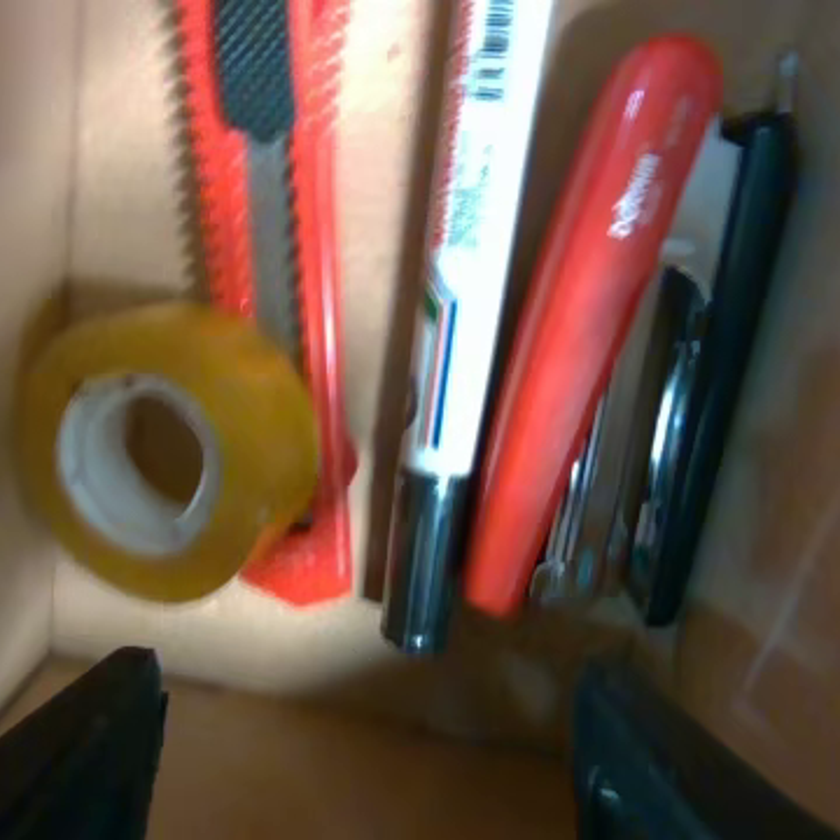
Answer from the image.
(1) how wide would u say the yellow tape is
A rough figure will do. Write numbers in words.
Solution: Six centimetres
